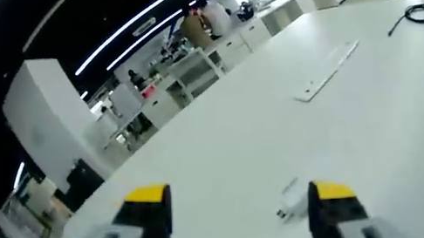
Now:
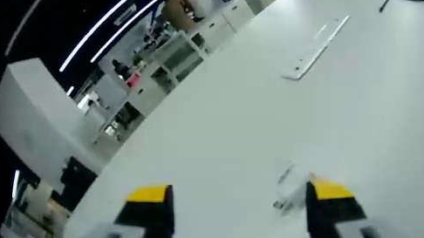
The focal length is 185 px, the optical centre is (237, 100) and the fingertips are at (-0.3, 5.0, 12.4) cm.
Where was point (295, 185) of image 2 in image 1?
[298, 197]
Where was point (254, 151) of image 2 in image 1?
[262, 165]
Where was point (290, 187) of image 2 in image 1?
[293, 197]
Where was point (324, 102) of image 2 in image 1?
[331, 122]
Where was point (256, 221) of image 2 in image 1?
[259, 227]
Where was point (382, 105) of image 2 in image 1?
[386, 125]
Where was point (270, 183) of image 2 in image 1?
[274, 193]
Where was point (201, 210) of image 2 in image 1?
[205, 216]
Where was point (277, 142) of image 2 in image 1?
[285, 157]
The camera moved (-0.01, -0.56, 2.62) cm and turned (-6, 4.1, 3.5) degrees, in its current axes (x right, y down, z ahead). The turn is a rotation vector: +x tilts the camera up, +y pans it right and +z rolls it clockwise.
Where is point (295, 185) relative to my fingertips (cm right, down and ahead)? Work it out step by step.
Match in image 1: (298, 197)
Lens distortion: too large to triangulate
Depth by eye ≈ 19.6 cm
Right of the camera ≈ 7.0 cm
Down from the camera ≈ 10.2 cm
Offset = (right, down, depth) - fingertips = (7.0, 10.2, 19.6) - (-0.3, 5.0, 12.4) = (7.3, 5.2, 7.2) cm
Between the fingers? no
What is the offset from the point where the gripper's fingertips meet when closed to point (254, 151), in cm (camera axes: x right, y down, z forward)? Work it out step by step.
Match in image 1: (262, 165)
Lens distortion: small
Without the rotation = (262, 165) rotated by (6, -4.1, -3.5) degrees = (251, 142)
Disparity in y = 142 - 151 = -9 px, too small to triangulate
Depth by eye ≈ 32.1 cm
Right of the camera ≈ 3.1 cm
Down from the camera ≈ 9.1 cm
Offset = (right, down, depth) - fingertips = (3.1, 9.1, 32.1) - (-0.3, 5.0, 12.4) = (3.4, 4.1, 19.7) cm
Between the fingers? no
